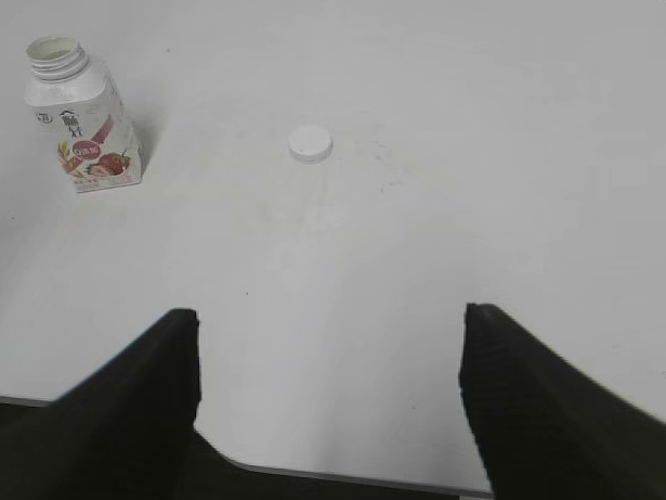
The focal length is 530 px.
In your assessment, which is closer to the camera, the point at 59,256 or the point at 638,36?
the point at 59,256

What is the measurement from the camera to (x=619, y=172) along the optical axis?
45.6 centimetres

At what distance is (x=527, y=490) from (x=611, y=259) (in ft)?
1.201

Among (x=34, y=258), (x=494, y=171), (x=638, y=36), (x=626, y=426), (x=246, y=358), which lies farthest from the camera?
(x=638, y=36)

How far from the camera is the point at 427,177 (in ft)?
1.502

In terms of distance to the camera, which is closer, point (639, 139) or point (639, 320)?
point (639, 320)

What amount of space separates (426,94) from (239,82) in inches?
7.37

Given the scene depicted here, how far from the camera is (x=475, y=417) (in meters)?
0.113

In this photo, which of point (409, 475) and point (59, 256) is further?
point (59, 256)

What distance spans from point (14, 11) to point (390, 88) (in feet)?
1.473

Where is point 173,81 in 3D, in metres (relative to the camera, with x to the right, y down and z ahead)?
(-0.161, -0.170, 0.536)

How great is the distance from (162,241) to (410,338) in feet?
0.682

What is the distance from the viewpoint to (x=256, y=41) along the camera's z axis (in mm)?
573

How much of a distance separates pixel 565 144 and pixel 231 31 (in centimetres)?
36.9

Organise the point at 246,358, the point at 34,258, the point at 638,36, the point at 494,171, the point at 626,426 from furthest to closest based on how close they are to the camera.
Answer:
the point at 638,36 > the point at 494,171 > the point at 34,258 > the point at 246,358 > the point at 626,426

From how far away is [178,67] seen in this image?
54.9 cm

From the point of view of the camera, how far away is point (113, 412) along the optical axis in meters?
0.079

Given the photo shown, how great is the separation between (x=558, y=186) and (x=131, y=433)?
0.433 m

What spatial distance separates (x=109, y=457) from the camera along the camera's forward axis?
0.078 m

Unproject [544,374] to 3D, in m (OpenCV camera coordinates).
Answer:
(0.034, 0.020, 0.088)

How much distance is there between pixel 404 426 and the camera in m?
0.338

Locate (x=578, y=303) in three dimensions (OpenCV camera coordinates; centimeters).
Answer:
(17.7, 3.8, 38.6)

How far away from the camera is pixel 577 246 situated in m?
0.413
